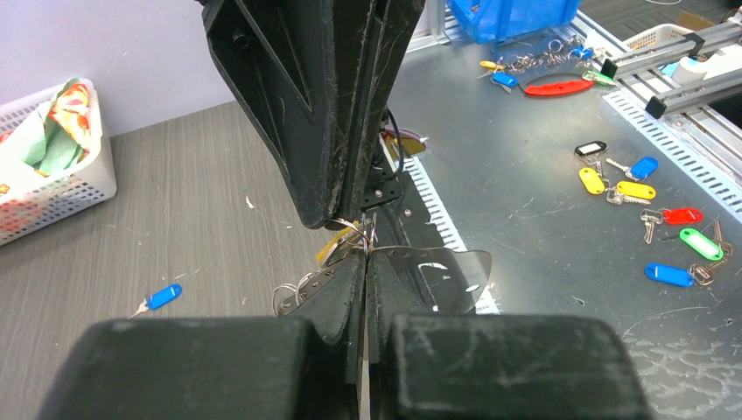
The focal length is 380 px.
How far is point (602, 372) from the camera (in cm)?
3.2
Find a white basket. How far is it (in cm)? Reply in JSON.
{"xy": [66, 192], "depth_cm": 58.5}
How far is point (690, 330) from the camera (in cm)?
41.3
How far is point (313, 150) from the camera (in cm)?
12.0
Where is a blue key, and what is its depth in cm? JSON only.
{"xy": [668, 275], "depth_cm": 44.6}
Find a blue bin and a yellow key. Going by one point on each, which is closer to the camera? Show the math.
Blue bin: pixel (503, 17), depth ≈ 72.3 cm
Yellow key: pixel (629, 188), depth ≈ 52.4 cm
Depths: 52.4 < 72.3
Closer to the camera: yellow key
